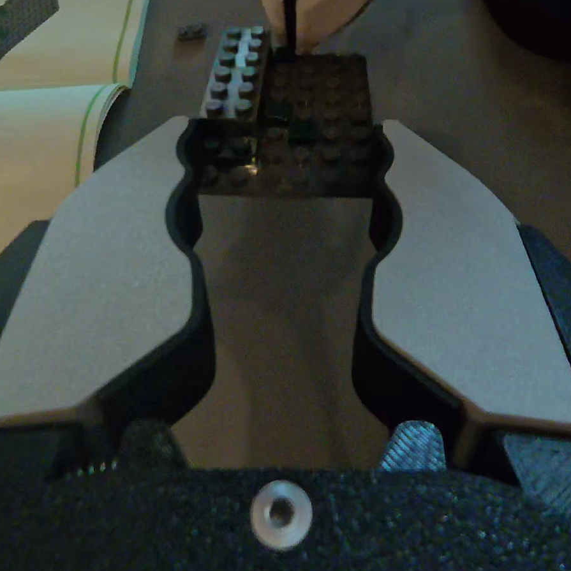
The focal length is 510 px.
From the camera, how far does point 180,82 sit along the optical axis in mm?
257

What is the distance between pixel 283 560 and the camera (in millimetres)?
54

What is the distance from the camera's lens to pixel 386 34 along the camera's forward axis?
0.235 m

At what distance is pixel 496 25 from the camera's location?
0.223 m

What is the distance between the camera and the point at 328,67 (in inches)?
5.94

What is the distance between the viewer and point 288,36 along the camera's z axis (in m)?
0.157

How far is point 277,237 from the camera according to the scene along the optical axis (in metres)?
0.238

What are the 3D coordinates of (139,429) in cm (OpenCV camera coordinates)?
(-1.7, 1.5, 6.5)

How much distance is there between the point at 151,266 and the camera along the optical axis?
0.274ft

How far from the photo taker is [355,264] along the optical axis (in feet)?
0.750
